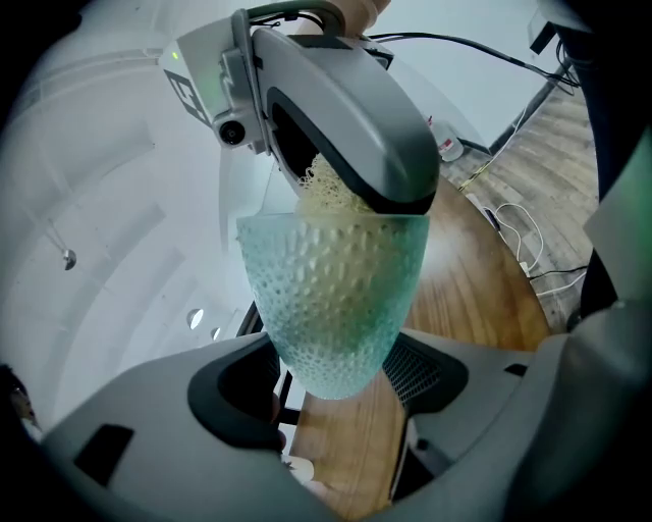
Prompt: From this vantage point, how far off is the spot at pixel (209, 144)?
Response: 119.9 centimeters.

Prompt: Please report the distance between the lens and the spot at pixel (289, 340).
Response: 6.1 centimeters.

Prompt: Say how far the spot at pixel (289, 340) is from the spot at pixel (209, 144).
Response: 212.2 centimeters.

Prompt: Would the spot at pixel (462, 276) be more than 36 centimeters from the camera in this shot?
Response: No.

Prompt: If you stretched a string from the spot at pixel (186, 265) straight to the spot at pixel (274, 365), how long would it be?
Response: 460.2 centimeters.

